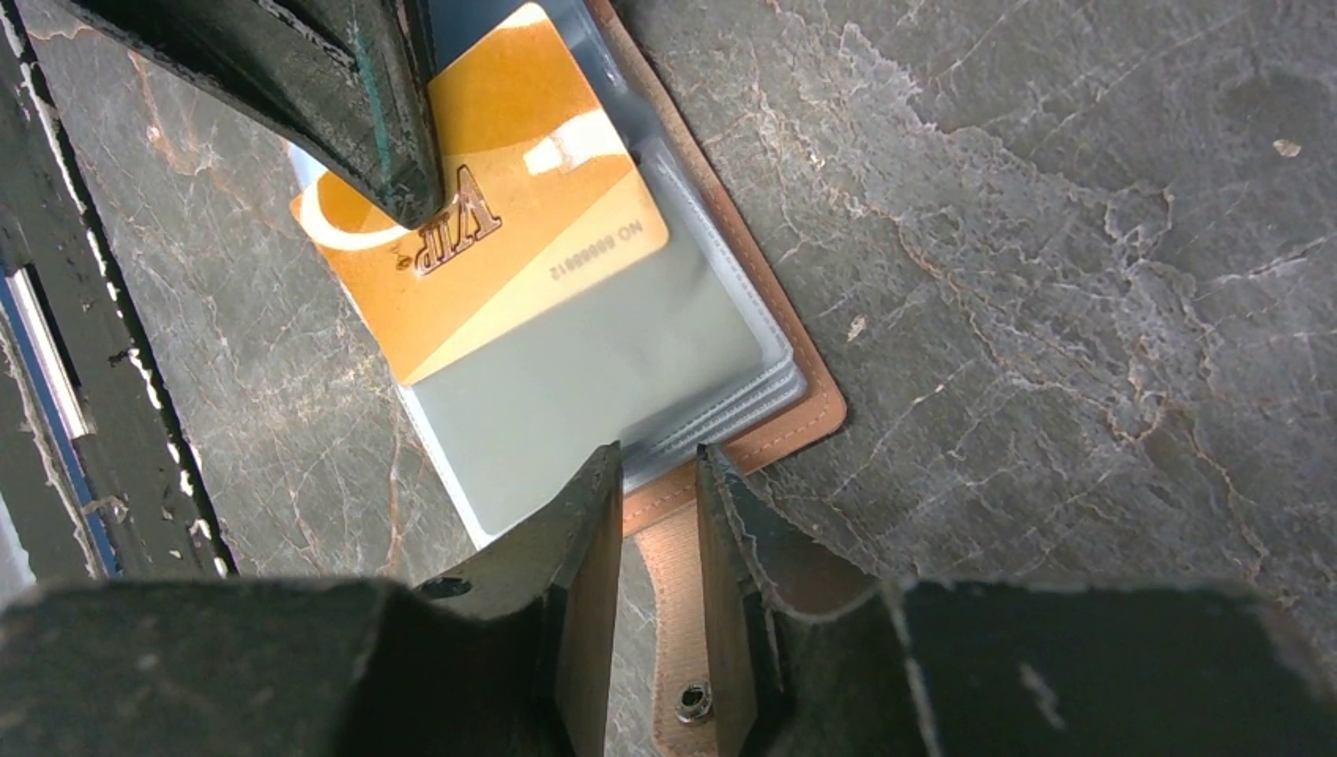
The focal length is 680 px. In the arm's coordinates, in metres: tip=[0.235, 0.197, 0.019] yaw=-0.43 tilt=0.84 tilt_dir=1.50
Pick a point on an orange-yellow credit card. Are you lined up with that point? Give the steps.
Orange-yellow credit card: at (505, 253)
Spot straight below the gripper: (665, 453)
Error right in the image ≈ -0.034 m
Error up in the image ≈ 0.045 m
Image right, in the arm's axes = (cos(yaw), sin(yaw)) = (cos(-0.43), sin(-0.43)) = (0.909, -0.417)
Image up, in the arm's axes = (-sin(yaw), cos(yaw)) = (0.417, 0.909)
Move = error right × image right + error up × image up = -0.034 × (0.909, -0.417) + 0.045 × (0.417, 0.909) = (-0.012, 0.055) m
New position = tip + move = (0.235, 0.197) + (-0.012, 0.055) = (0.223, 0.252) m
Distance to move = √((-0.012)² + 0.055²) = 0.056 m
Lined up (within 0.02 m)? 0.056 ≥ 0.02, so no
